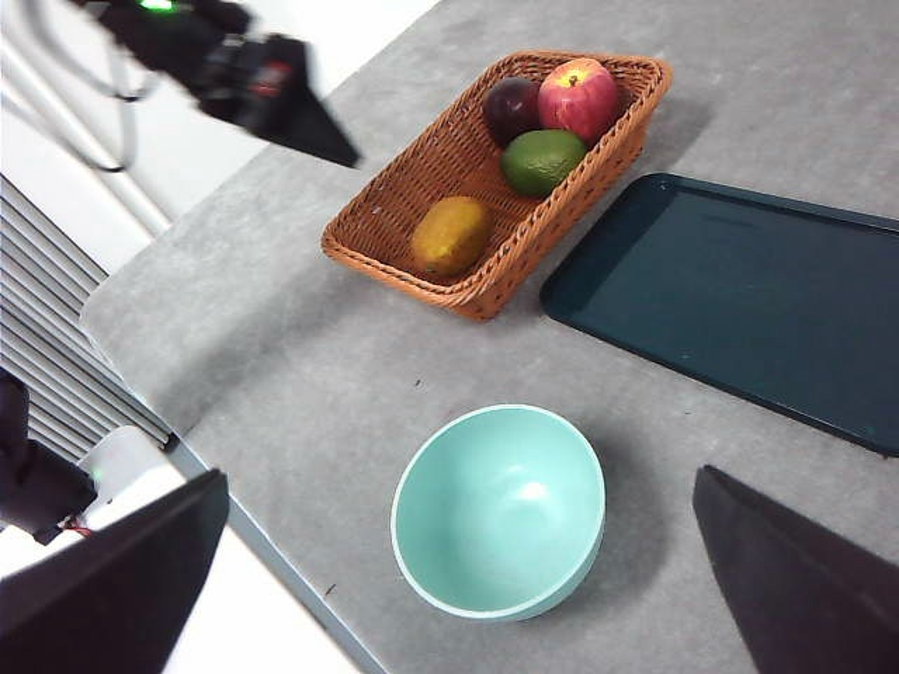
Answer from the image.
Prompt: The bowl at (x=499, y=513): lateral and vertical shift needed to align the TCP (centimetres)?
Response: right: 2.3 cm; down: 17.0 cm

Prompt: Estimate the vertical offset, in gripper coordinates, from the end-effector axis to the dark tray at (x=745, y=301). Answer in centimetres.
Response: down: 5.9 cm

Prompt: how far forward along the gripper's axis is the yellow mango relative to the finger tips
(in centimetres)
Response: about 39.5 cm

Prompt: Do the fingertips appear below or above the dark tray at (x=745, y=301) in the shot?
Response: below

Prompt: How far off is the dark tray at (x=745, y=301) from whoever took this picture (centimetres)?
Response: about 42.1 cm

